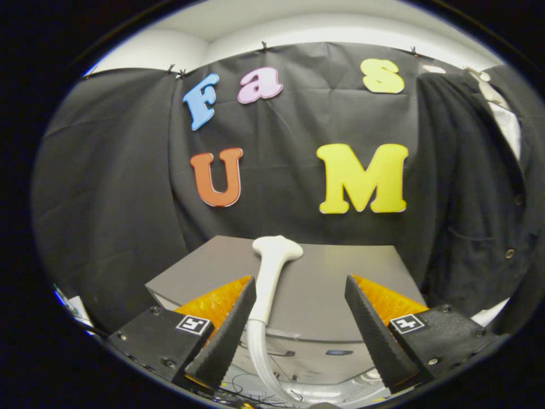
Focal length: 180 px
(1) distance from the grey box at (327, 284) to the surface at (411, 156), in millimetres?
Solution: 668 millimetres
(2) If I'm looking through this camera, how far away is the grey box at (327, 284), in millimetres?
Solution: 300 millimetres
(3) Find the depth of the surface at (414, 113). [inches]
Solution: 19.6 inches
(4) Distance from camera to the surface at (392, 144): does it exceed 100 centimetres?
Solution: No
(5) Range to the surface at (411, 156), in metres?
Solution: 0.562 metres
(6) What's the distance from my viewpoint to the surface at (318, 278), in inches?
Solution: 12.8 inches
